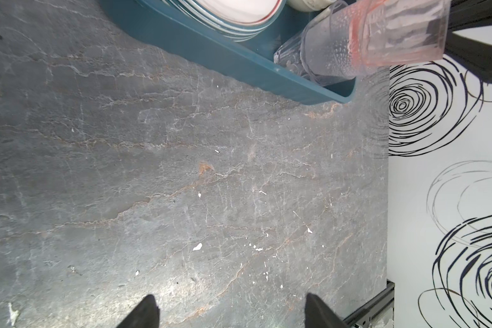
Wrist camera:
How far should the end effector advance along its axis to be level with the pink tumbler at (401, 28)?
About 0.182 metres along the axis.
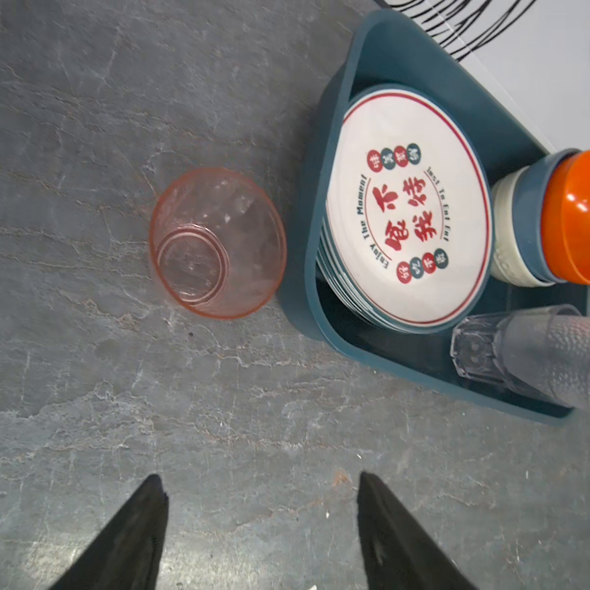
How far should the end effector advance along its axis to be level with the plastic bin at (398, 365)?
About 0.119 metres along the axis.
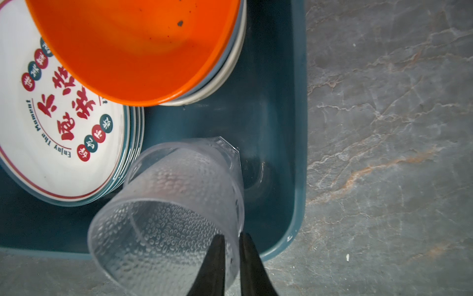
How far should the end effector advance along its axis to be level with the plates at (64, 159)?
About 0.109 metres along the axis.
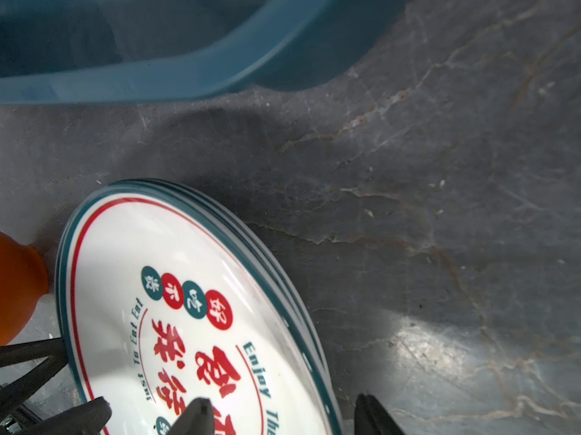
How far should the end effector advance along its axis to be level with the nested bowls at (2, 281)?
About 0.131 metres along the axis.
